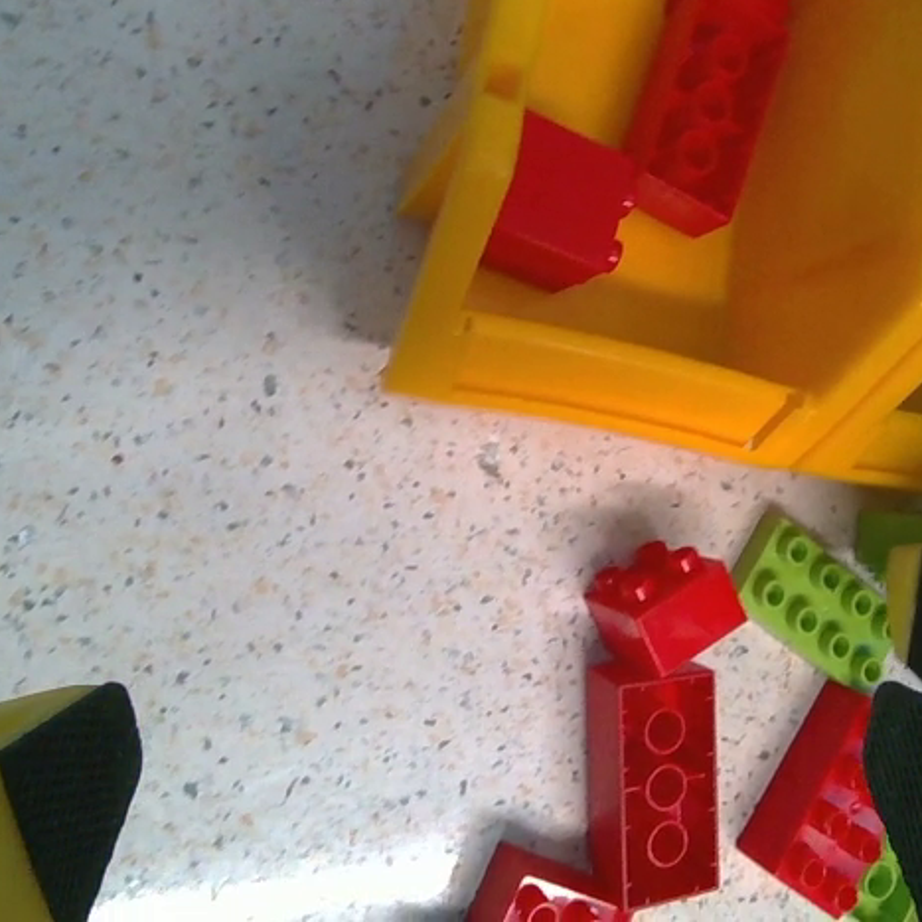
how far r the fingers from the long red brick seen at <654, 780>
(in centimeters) 14.4 centimeters
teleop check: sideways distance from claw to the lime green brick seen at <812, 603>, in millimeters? right 100 millimeters
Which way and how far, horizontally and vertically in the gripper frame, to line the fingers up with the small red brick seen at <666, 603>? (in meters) right 0.044 meters and down 0.058 meters
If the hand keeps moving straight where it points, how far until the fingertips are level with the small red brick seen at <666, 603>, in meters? 0.097 meters
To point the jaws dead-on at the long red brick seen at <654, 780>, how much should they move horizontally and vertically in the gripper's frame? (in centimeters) right 4.3 centimeters and down 10.9 centimeters
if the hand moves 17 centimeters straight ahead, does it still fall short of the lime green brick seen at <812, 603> no
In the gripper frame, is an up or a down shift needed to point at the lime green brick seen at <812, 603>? down
